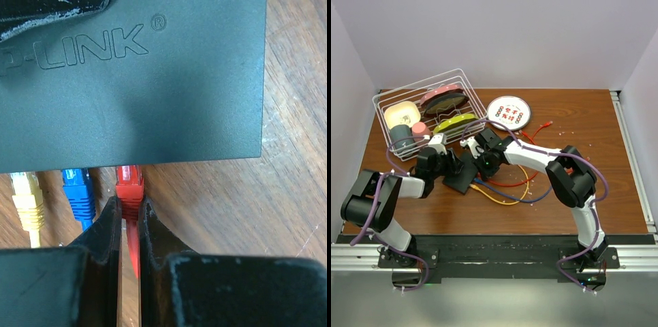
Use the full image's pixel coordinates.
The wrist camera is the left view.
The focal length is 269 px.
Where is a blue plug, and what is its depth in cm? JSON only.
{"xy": [75, 191], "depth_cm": 13.8}
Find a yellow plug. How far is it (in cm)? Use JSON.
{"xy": [27, 197], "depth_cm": 14.5}
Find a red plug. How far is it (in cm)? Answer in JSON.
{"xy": [129, 186], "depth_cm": 12.9}
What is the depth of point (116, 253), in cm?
7.0
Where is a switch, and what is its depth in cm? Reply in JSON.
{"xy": [114, 95], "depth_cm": 10.6}
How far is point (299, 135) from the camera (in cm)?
12.4
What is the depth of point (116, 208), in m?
0.119
